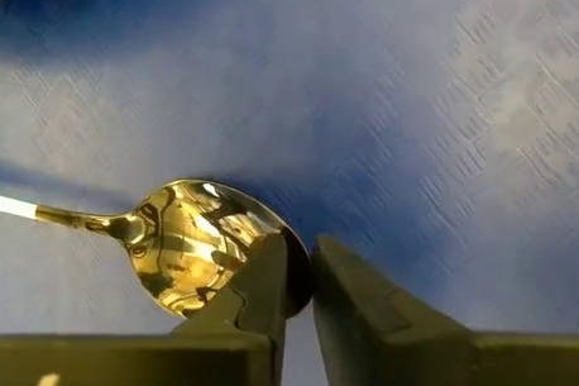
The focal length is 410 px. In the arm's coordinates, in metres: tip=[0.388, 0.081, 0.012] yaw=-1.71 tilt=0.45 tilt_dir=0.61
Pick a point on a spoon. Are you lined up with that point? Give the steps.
Spoon: at (186, 236)
Where the gripper would land: (309, 242)
Gap right in the picture ~ -0.030 m
Gap up in the picture ~ 0.003 m
Picture right, in the arm's axes = (cos(yaw), sin(yaw)) = (cos(-1.71), sin(-1.71)) = (-0.139, -0.990)
Picture up, in the arm's axes = (-sin(yaw), cos(yaw)) = (0.990, -0.139)
Move = gap right * picture right + gap up * picture up = -0.030 * (-0.139, -0.990) + 0.003 * (0.990, -0.139) = (0.007, 0.029) m
Target = tip + move = (0.388, 0.081) + (0.007, 0.029) = (0.395, 0.110) m
Length of the move = sqrt(0.007**2 + 0.029**2) = 0.030 m
Lined up (within 0.02 m)? 0.030 >= 0.02, so no
